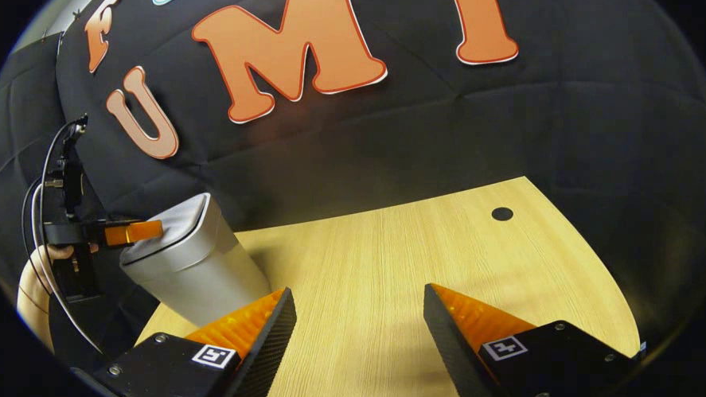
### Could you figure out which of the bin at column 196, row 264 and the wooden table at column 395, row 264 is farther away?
The wooden table is farther.

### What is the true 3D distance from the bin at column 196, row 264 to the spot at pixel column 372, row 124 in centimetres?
They're about 44.9 cm apart.

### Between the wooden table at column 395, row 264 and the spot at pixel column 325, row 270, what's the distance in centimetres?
Approximately 16.0 cm.

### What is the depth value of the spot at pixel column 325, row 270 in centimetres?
It's about 55.9 cm away.

